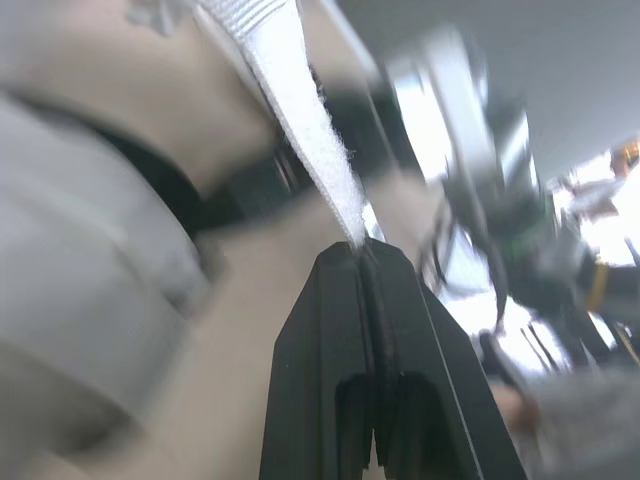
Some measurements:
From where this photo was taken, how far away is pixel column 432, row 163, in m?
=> about 0.144 metres
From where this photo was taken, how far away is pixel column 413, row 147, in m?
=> about 0.143 metres
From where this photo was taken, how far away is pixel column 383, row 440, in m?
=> about 0.064 metres
